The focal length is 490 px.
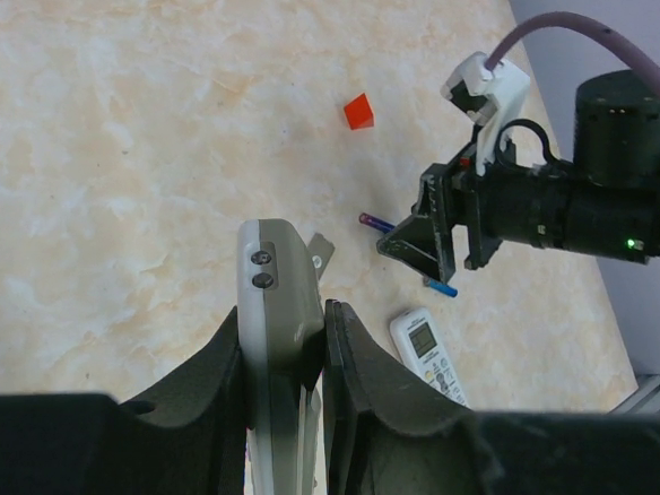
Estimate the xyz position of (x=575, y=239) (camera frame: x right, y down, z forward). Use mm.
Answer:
(167, -6, 346)

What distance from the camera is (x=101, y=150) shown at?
1.148 ft

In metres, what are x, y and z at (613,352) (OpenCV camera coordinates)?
(0.399, 0.148, 0.716)

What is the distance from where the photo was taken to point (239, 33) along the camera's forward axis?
45.3cm

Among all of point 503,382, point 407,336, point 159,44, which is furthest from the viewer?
point 503,382

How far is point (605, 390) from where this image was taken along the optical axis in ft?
2.228

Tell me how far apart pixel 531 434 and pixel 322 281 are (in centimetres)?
40.8

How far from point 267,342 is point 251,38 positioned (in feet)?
1.372

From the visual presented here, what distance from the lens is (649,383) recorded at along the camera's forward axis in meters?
0.753

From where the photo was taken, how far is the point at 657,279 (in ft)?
2.466

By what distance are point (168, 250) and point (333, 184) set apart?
181 mm

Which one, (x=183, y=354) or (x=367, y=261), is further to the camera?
(x=367, y=261)

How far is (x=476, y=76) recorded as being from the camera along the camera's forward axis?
1.086ft

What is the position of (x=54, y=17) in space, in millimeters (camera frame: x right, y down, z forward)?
(-208, -174, 352)

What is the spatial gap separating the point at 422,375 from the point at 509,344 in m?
0.172

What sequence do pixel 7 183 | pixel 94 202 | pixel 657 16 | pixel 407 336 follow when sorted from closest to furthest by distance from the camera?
pixel 7 183 → pixel 94 202 → pixel 407 336 → pixel 657 16

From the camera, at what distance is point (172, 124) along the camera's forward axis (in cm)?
38.9

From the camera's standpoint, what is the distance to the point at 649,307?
76.4 cm

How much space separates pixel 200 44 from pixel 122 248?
0.200 m

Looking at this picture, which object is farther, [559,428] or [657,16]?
[657,16]

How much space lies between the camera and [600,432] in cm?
3.5

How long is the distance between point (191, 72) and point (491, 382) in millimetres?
440

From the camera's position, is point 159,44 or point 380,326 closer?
point 159,44
